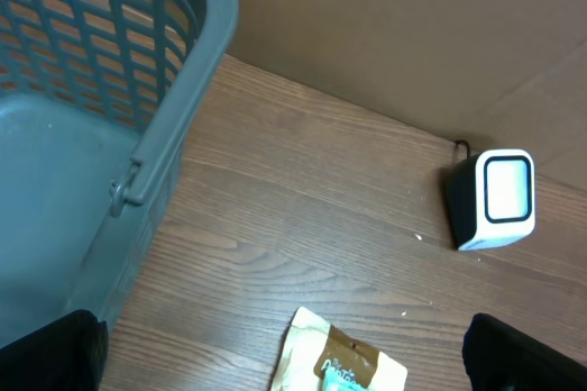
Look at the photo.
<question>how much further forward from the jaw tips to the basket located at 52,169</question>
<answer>About 12.5in</answer>
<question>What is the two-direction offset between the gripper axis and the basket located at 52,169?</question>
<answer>Left by 10.1in, then down by 2.9in</answer>
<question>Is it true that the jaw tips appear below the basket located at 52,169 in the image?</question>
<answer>Yes</answer>
